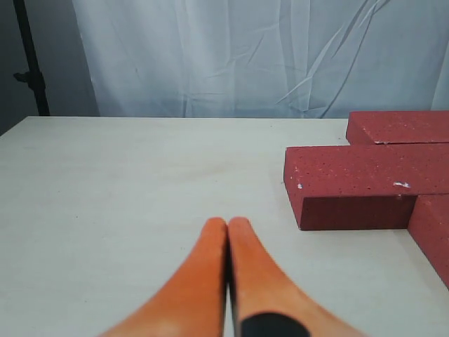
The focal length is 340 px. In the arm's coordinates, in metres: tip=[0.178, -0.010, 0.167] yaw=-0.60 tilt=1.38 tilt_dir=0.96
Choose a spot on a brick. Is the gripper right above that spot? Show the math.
Brick: at (358, 182)
Where the gripper would land: below the image
Offset right in the image: about 0.161 m
Offset up in the image: about 0.242 m
Image right, in the arm's axes = (cos(yaw), sin(yaw)) = (cos(-0.60), sin(-0.60)) = (0.825, -0.565)
Image up, in the arm's axes = (-sin(yaw), cos(yaw)) = (0.565, 0.825)
Move = offset right * image right + offset up * image up = 0.161 * (0.825, -0.565) + 0.242 * (0.565, 0.825) = (0.270, 0.109) m
Goal = tip + move = (0.178, -0.010) + (0.270, 0.109) = (0.448, 0.099) m
Distance to move = sqrt(0.270^2 + 0.109^2) = 0.291 m
Lined up (within 0.02 m)? 0.291 >= 0.02, so no
